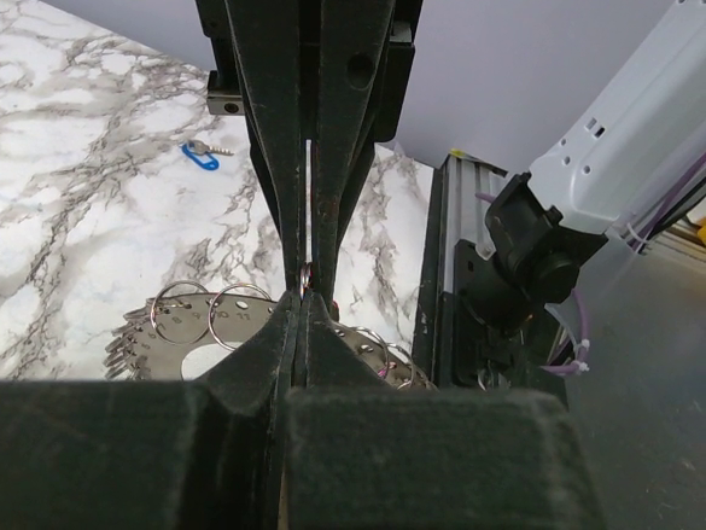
Along the approach axis only, how far from the fingertips to the silver key near (197, 146)?
339 millimeters more.
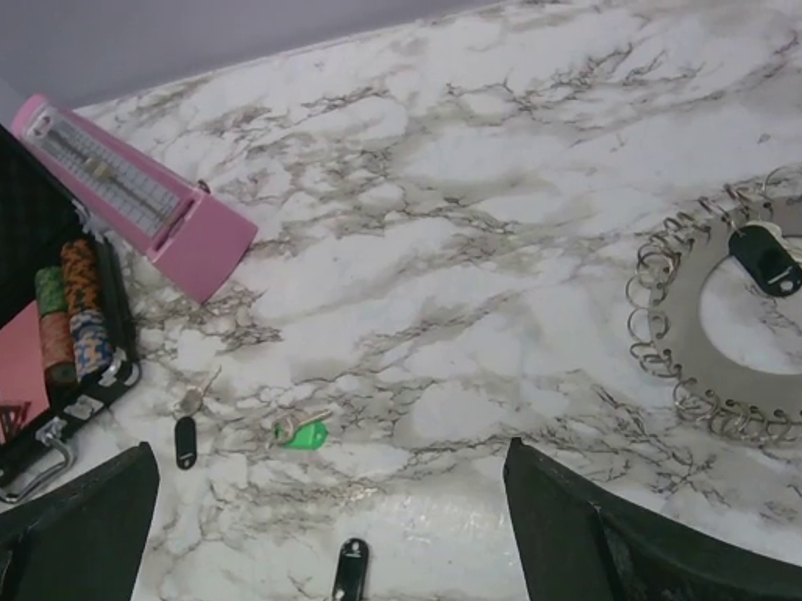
Along the approach axis only, how far from the fingertips to the black tag near (768, 264)?
193 millimeters more.
